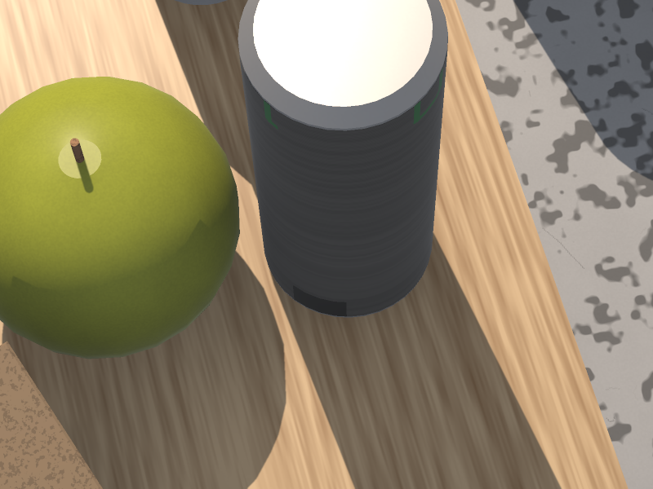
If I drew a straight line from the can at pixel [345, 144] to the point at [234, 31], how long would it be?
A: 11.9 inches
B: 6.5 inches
B
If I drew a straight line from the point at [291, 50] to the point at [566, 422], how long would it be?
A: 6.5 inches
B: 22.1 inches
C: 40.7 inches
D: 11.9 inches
A
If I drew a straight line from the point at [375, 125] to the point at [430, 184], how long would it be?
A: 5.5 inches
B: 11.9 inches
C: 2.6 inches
C
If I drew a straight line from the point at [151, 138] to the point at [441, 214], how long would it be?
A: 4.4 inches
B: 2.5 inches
A
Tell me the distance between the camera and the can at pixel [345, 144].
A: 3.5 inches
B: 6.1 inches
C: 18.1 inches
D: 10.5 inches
C
